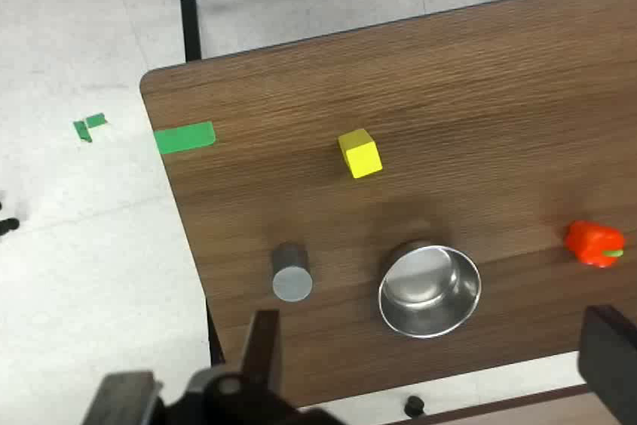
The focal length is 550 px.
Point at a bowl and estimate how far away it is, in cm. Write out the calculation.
Position in the image: (428, 292)
Edge pixels: (378, 291), (480, 291)
Span in the image = 480 − 378 = 102 px
True span ≈ 12.4 cm
Distance from the camera = focal length × true span ÷ span in the image = 550 × 12.4 ÷ 102 = 66.9 cm
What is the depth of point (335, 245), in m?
0.644
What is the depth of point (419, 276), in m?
0.690
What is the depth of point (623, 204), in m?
0.662
